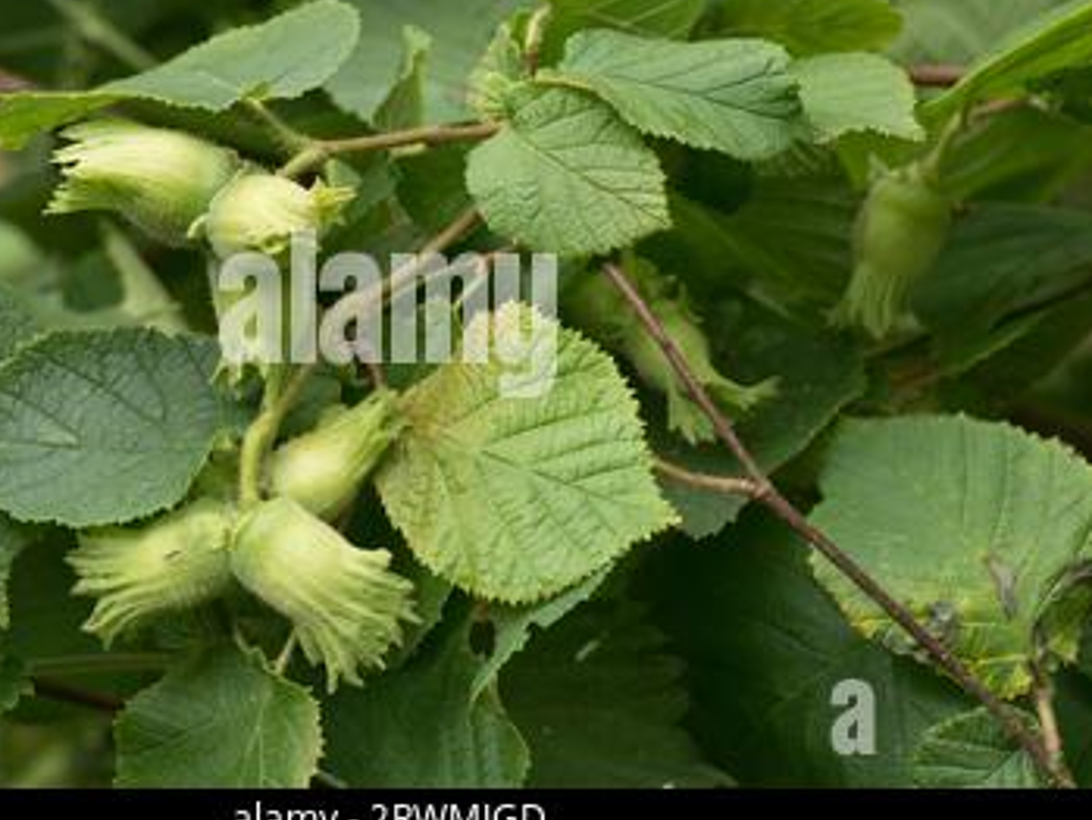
Operator: Tell me the distance from the viewpoint to the young nut in husk near (652, 358). (in m) Number only.
Robot: 0.567
Operator: How far from the camera would you say pixel (255, 320) is, in m? Number only.
Robot: 0.533
Operator: Q: distance between the brown twig near (824, 539) and pixel (120, 543), in m? Number only.
Robot: 0.105
Operator: From this vantage point, how far off is the brown twig near (824, 539), in m? Number only.
Robot: 0.545
